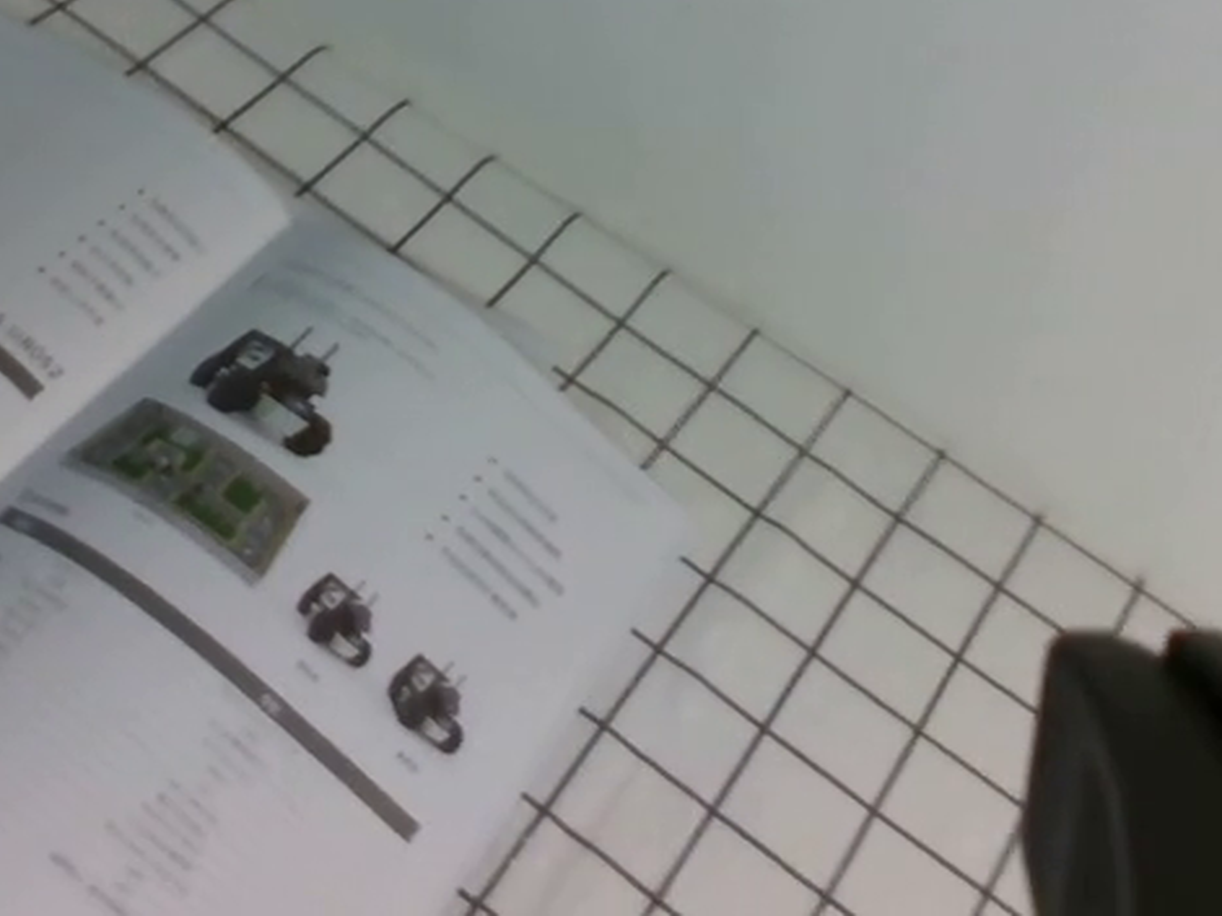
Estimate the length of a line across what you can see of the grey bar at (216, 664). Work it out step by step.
Physical size ≈ 17.0 cm
Endpoints: (18, 509), (420, 825)
Size in the image = √((420 − 18)² + (825 − 509)²) = 511 px
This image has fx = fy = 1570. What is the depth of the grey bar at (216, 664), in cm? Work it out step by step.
Depth = focal length × physical size ÷ size in the image = 1570 × 17.0 ÷ 511 = 52.2 cm
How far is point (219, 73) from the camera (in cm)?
69.5
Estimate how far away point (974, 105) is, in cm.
54.0
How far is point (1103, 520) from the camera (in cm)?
64.9
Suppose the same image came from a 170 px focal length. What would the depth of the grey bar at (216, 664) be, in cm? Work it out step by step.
Depth = focal length × physical size ÷ size in the image = 170 × 17.0 ÷ 511 = 5.7 cm
